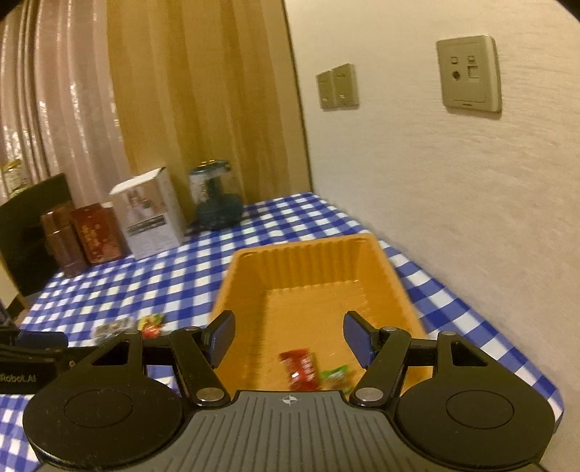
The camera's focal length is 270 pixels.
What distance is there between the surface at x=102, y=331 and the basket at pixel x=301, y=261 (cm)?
34.8 cm
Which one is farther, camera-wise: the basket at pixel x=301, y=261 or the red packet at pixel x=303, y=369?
The basket
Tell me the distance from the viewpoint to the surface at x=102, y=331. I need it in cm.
35.4 cm
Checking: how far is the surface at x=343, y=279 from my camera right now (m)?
0.407 m
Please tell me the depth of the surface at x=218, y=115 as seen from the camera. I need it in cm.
64.5 cm
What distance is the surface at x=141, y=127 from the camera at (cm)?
59.2 cm
